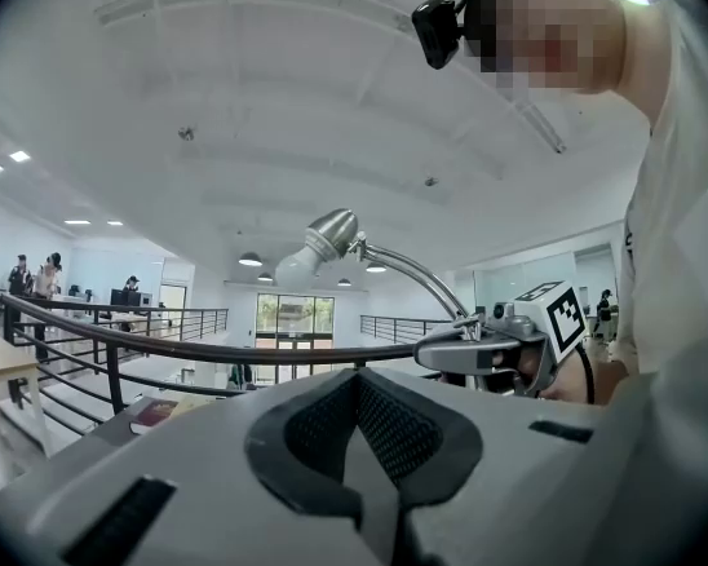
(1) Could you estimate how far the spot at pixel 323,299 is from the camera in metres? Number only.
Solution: 8.66
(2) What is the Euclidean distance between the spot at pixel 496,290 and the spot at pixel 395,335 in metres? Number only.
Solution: 3.45
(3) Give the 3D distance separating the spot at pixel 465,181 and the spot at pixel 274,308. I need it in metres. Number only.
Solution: 7.94
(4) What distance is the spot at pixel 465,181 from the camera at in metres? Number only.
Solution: 3.26
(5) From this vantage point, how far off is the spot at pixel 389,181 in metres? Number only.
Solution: 3.54
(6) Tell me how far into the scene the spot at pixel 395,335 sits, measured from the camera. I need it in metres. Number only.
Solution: 6.42
